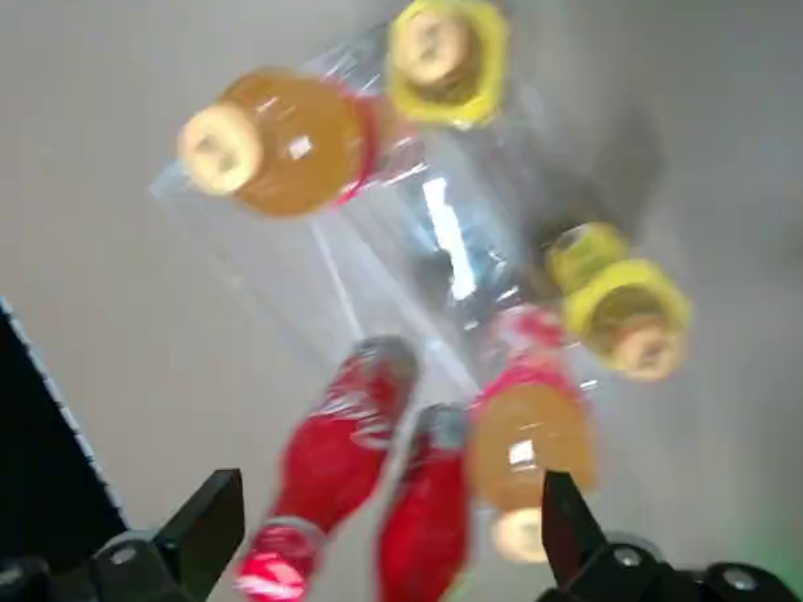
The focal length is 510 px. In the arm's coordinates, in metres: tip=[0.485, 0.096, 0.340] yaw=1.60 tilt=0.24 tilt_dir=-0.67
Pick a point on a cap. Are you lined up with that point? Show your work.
Cap: pixel (220, 151)
Spot straight below the gripper: (477, 257)
Gap right in the picture ≈ -0.071 m
Gap up in the picture ≈ 0.096 m
Picture right, in the arm's axes = (cos(yaw), sin(yaw)) = (cos(1.60), sin(1.60)) = (-0.029, 1.000)
Picture up, in the arm's axes = (-sin(yaw), cos(yaw)) = (-1.000, -0.029)
Move = gap right × picture right + gap up × picture up = -0.071 × (-0.029, 1.000) + 0.096 × (-1.000, -0.029) = (-0.094, -0.074) m
Goal = tip + move = (0.485, 0.096) + (-0.094, -0.074) = (0.391, 0.022) m
Length of the move = √((-0.094)² + (-0.074)²) = 0.120 m
Lined up (within 0.02 m)? 0.120 ≥ 0.02, so no
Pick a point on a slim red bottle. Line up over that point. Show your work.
Slim red bottle: pixel (335, 454)
Spot straight below the gripper: (477, 257)
Gap right in the picture ≈ -0.044 m
Gap up in the picture ≈ -0.038 m
Picture right, in the arm's axes = (cos(yaw), sin(yaw)) = (cos(1.60), sin(1.60)) = (-0.029, 1.000)
Picture up, in the arm's axes = (-sin(yaw), cos(yaw)) = (-1.000, -0.029)
Move = gap right × picture right + gap up × picture up = -0.044 × (-0.029, 1.000) + (-0.038) × (-1.000, -0.029) = (0.039, -0.043) m
Goal = tip + move = (0.485, 0.096) + (0.039, -0.043) = (0.524, 0.053) m
Length of the move = √(0.039² + (-0.043)²) = 0.058 m
Lined up already (within 0.02 m)? 0.058 ≥ 0.02, so no
